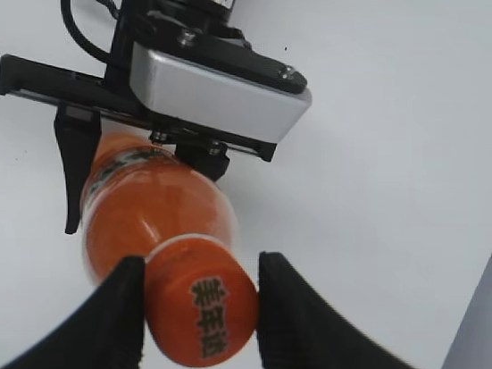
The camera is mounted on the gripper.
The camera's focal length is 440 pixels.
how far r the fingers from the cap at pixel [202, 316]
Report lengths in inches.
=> About 0.4 in.
